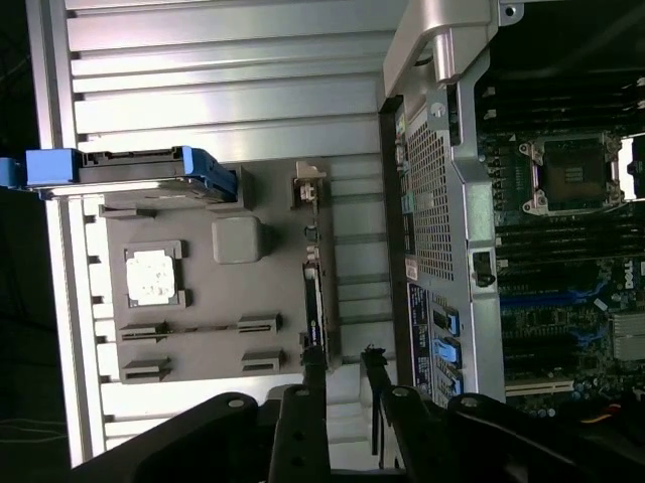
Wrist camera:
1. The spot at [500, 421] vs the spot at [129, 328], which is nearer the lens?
the spot at [500, 421]
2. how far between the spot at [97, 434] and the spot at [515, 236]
0.454m
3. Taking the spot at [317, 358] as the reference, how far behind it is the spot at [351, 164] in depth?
0.244m
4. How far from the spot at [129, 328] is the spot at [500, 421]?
0.350m
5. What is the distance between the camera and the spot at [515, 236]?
0.372m
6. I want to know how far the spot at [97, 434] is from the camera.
0.394m
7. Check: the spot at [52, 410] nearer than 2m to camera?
yes
